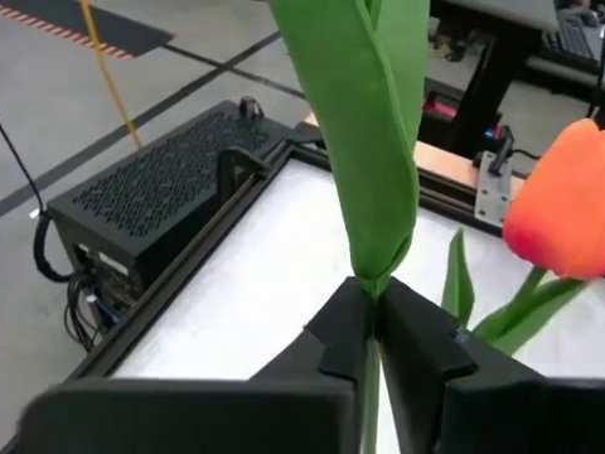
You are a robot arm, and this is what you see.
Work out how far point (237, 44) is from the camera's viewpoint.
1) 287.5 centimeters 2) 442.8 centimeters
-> 1)
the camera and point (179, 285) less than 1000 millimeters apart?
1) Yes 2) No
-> 1)
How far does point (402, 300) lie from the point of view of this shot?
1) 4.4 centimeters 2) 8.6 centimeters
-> 2)
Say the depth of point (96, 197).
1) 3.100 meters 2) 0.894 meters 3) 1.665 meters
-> 2)
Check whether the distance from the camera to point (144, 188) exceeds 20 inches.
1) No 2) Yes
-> 2)
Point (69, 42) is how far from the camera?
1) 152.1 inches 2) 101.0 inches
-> 2)
